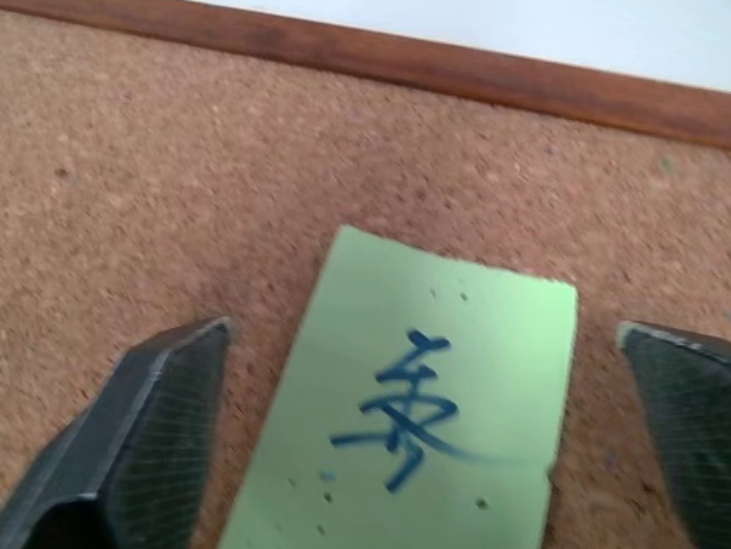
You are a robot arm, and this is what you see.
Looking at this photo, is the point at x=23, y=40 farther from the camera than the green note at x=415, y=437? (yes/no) yes
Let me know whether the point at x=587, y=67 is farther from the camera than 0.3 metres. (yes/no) no
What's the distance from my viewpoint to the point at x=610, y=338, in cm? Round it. 11 centimetres
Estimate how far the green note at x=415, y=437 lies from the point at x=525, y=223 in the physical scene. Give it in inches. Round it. 2 inches
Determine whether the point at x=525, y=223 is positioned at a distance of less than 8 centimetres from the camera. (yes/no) no
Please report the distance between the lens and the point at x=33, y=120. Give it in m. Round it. 0.15 metres
